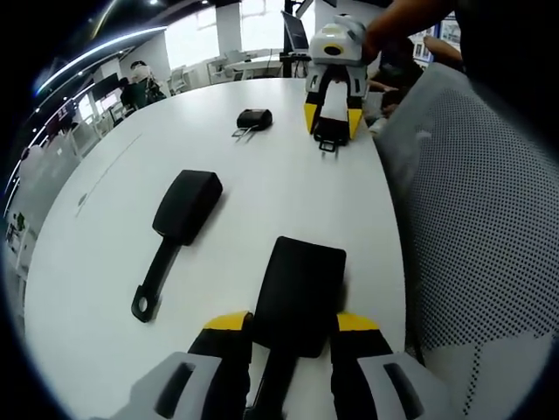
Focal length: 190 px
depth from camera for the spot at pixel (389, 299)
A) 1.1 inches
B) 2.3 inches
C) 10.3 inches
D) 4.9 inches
D
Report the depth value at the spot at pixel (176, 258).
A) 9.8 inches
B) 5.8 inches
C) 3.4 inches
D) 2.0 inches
B
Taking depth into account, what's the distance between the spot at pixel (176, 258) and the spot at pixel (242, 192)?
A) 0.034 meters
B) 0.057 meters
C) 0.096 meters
C
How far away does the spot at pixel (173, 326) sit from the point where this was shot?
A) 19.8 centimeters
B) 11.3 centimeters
B
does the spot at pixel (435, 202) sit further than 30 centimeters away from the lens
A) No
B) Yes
A
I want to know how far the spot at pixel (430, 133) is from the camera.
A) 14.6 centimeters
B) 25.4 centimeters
A
